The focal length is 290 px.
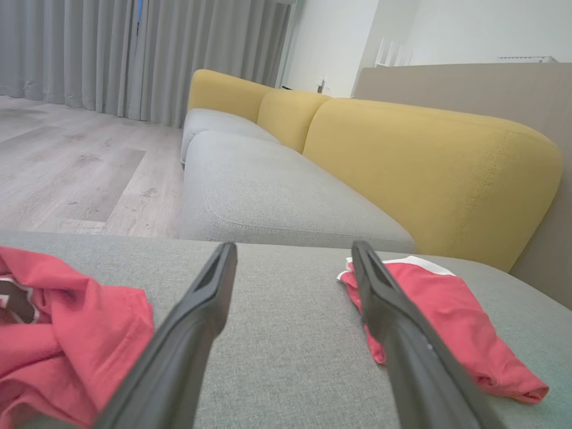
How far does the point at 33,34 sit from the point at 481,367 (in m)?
3.860

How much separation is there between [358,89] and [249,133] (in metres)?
0.723

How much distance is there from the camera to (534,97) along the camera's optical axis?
2.833ft

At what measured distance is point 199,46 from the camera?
306.9cm

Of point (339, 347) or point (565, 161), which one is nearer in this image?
point (339, 347)

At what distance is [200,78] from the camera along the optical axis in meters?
2.503

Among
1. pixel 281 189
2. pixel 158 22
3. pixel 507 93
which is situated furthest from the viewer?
pixel 158 22

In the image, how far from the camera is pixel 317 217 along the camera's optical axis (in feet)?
2.167

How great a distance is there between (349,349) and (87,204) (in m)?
1.250

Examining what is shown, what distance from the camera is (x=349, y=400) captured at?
0.689ft

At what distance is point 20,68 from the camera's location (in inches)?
105.41

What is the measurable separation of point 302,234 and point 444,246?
400 mm

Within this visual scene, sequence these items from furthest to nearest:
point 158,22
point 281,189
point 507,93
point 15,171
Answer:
point 158,22 → point 15,171 → point 507,93 → point 281,189

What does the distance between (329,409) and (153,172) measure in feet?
5.734

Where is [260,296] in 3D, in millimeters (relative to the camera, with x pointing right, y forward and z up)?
(-26, 296, -84)

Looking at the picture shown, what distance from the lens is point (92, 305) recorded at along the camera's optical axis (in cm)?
17.1

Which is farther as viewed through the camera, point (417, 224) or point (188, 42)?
point (188, 42)

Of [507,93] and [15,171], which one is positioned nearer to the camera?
[507,93]

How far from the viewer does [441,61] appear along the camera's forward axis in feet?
5.077

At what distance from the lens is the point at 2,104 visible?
7.721 ft

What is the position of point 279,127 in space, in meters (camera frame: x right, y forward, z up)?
(-0.045, 2.022, 0.591)

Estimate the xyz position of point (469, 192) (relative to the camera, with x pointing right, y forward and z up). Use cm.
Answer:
(44.9, 70.1, 5.5)

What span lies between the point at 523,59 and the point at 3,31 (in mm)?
3821
